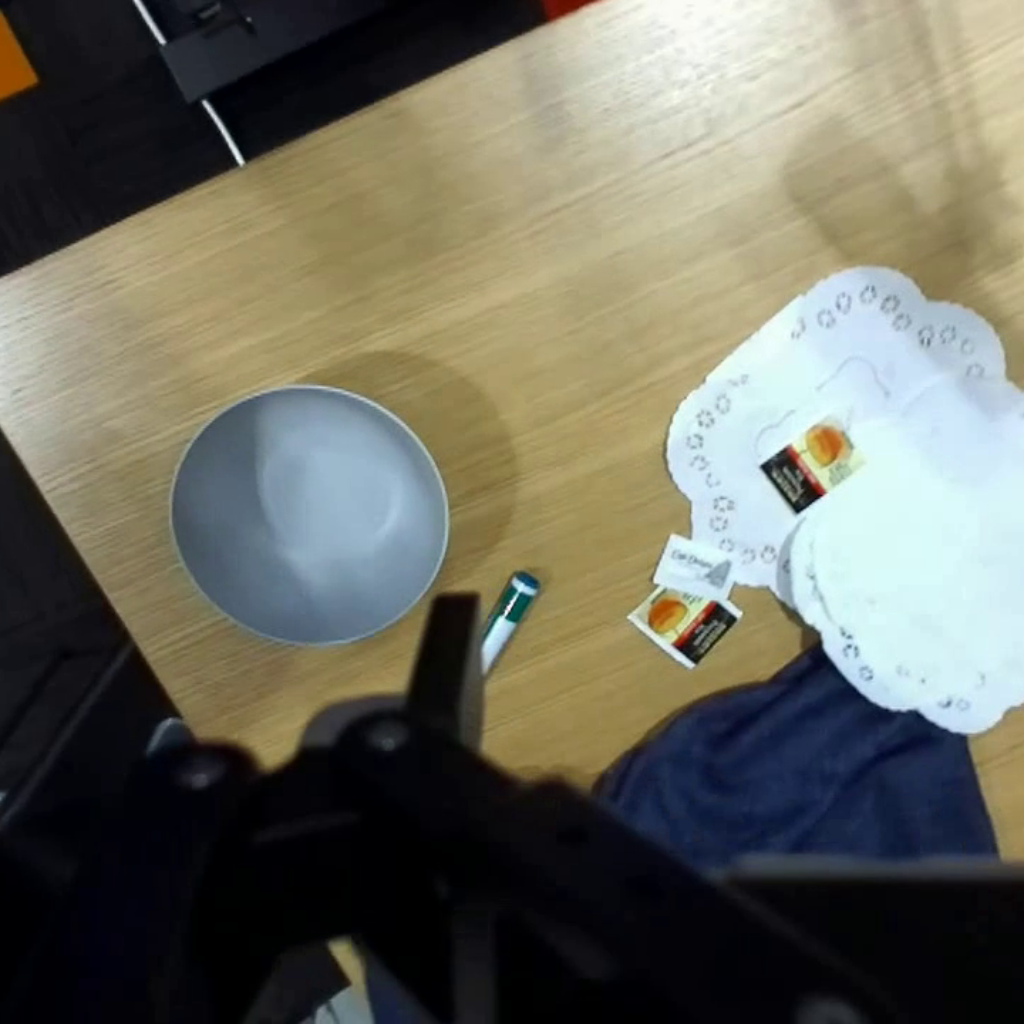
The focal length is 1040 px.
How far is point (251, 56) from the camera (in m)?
1.264
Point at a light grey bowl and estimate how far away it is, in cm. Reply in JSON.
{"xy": [306, 492], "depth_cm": 69.9}
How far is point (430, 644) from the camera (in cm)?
13.9
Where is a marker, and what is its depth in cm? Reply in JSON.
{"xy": [521, 588], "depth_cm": 72.2}
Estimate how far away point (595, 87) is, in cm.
65.3
